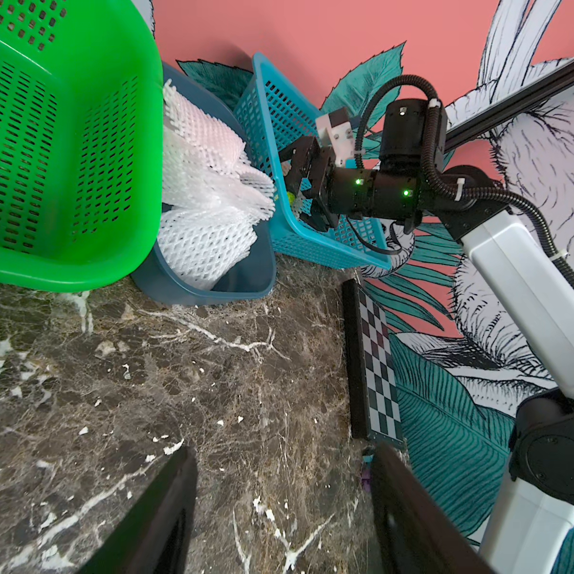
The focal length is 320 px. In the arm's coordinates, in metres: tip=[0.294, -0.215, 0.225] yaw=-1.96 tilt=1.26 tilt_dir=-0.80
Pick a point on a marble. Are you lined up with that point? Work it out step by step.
Marble: at (16, 403)
Spot straight below the gripper: (26, 487)
Error right in the image ≈ -0.024 m
Error up in the image ≈ 0.044 m
Image right, in the arm's axes = (cos(yaw), sin(yaw)) = (cos(-1.96), sin(-1.96)) = (-0.379, -0.925)
Image up, in the arm's axes = (-sin(yaw), cos(yaw)) = (0.925, -0.379)
Move = error right × image right + error up × image up = -0.024 × (-0.379, -0.925) + 0.044 × (0.925, -0.379) = (0.050, 0.006) m
Target = tip + move = (0.294, -0.215) + (0.050, 0.006) = (0.344, -0.209) m
Distance to move = √(0.050² + 0.006²) = 0.050 m
Lined up (within 0.02 m)? 0.050 ≥ 0.02, so no
